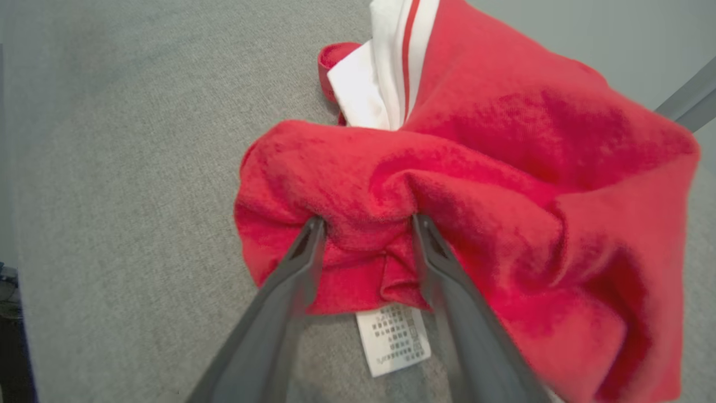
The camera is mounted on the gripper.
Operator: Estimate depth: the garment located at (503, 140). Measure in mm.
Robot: 107mm
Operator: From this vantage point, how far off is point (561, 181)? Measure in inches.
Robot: 4.2in
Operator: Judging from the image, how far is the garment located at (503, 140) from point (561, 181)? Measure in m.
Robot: 0.028m
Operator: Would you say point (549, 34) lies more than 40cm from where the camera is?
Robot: Yes
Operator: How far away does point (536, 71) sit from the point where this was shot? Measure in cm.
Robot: 10.5cm
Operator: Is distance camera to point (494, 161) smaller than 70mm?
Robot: No
